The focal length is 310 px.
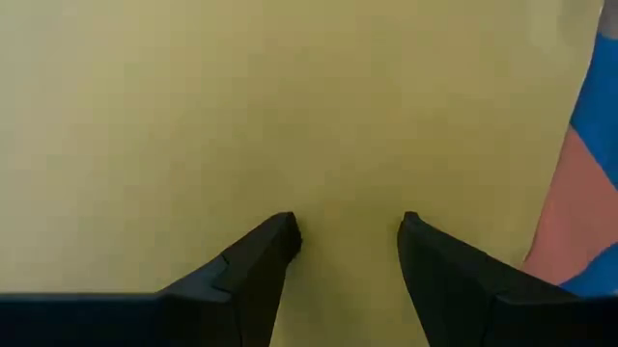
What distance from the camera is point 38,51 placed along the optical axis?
10.5 centimetres

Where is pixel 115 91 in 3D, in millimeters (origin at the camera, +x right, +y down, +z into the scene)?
(-66, -29, 105)

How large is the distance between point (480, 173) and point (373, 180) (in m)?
0.039

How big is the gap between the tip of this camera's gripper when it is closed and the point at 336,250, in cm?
0.7

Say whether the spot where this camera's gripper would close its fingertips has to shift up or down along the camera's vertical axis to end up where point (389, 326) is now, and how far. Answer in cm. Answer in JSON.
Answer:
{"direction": "down", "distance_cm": 3.4}

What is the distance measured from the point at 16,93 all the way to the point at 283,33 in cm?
9.2

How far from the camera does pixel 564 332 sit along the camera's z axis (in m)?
0.043

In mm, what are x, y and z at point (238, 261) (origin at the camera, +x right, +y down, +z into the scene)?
(-16, 19, 70)

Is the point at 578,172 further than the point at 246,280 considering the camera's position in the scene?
Yes

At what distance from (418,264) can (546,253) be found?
57 millimetres

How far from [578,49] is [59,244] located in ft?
0.637

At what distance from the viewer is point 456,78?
0.360ft

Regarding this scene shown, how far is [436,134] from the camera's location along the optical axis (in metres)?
0.111

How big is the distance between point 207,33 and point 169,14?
0.046ft

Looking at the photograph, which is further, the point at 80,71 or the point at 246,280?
the point at 80,71

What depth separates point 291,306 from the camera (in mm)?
110

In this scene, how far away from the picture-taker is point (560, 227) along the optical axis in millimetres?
108

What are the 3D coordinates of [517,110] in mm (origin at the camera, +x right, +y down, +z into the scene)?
(74, -24, 111)

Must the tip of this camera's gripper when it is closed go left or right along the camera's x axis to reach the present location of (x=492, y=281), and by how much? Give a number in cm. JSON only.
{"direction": "right", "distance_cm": 2.6}

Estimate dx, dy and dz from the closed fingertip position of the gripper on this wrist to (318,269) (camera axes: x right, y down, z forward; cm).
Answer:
(-0.8, 1.4, 0.1)

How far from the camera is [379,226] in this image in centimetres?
11.1

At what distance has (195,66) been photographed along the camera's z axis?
0.351 ft

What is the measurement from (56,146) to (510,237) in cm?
16.1

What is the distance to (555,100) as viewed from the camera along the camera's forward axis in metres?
0.112
